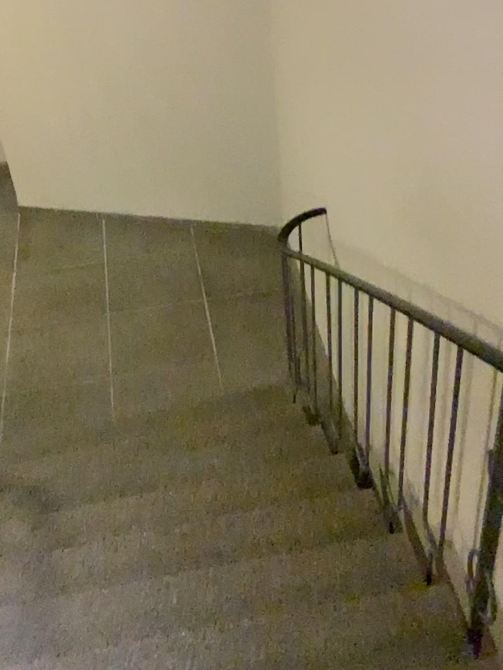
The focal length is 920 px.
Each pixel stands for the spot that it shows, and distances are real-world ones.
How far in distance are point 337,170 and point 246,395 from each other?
1378 millimetres

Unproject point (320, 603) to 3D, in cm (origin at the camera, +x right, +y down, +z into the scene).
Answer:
(19, 75, 267)

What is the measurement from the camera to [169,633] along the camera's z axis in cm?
257

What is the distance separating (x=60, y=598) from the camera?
287cm

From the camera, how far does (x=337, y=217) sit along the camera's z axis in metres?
3.85

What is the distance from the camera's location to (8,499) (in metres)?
3.76

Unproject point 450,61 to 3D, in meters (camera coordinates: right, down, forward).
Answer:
(0.49, -0.67, 2.22)

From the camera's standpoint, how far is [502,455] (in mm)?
2162

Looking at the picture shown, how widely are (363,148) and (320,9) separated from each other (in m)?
0.70

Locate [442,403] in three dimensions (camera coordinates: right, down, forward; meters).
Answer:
(0.52, 0.19, 2.58)

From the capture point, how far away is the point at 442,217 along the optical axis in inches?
98.5

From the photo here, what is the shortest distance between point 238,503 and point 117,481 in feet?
2.00

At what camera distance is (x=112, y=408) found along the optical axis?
184 inches

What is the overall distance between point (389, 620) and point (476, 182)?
1191mm

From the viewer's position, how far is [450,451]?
2.56m

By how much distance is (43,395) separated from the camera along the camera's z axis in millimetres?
4930
